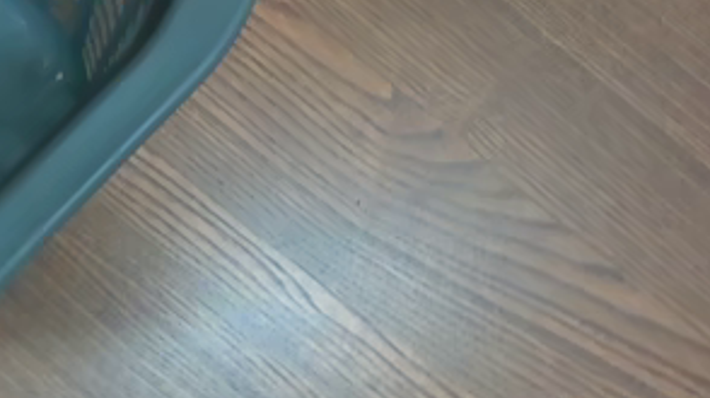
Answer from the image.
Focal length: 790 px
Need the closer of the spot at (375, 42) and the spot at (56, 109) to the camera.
The spot at (56, 109).

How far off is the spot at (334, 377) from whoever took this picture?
469 millimeters.

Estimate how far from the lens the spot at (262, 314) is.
458 millimeters.

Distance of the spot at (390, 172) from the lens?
488 millimeters.

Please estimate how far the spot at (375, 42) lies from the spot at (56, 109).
196 millimeters.

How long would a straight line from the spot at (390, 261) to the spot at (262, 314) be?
84 millimeters.

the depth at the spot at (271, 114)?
468 millimeters.

